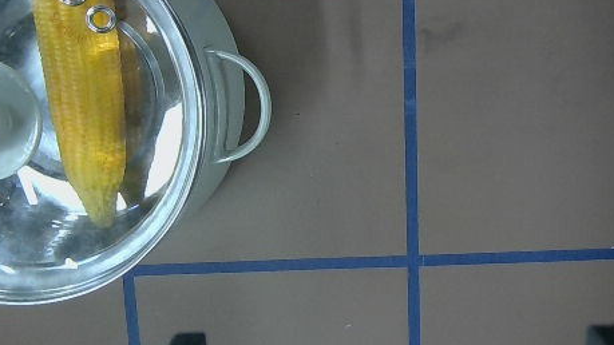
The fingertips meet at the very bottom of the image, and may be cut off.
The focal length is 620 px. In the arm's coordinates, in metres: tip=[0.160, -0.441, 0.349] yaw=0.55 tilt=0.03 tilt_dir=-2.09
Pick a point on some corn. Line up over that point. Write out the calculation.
Corn: at (82, 68)
Spot straight below the gripper: (372, 137)
Offset right in the picture ≈ -0.193 m
Offset up in the picture ≈ 0.063 m
Picture right, in the arm's axes = (cos(yaw), sin(yaw)) = (cos(0.55), sin(0.55)) = (0.853, 0.523)
Picture up, in the arm's axes = (-sin(yaw), cos(yaw)) = (-0.523, 0.853)
Move = offset right × picture right + offset up × picture up = -0.193 × (0.853, 0.523) + 0.063 × (-0.523, 0.853) = (-0.198, -0.047) m
Target = tip + move = (0.160, -0.441) + (-0.198, -0.047) = (-0.038, -0.488) m
Length of the move = √((-0.198)² + (-0.047)²) = 0.204 m
Lined up before the move (within 0.02 m)? 0.204 ≥ 0.02, so no
